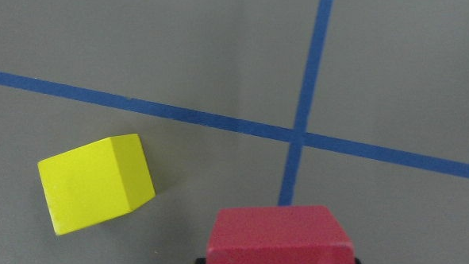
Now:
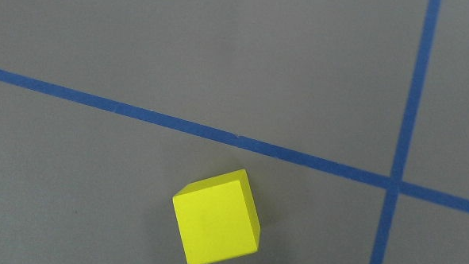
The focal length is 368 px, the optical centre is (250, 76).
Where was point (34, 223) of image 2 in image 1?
out of view
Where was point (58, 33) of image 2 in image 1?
out of view
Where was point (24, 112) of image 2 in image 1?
out of view
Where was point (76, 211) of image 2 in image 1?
out of view
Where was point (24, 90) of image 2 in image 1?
out of view
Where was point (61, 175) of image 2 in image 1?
out of view
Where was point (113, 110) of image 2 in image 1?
out of view
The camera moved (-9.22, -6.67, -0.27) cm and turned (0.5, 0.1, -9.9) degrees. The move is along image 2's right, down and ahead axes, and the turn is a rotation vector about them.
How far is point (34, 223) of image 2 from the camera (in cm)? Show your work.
Same point in image 1: out of view, so can't triangulate
Estimated depth ≈ 28.4 cm
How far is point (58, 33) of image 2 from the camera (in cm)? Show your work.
Same point in image 1: out of view, so can't triangulate
Estimated depth ≈ 29.5 cm
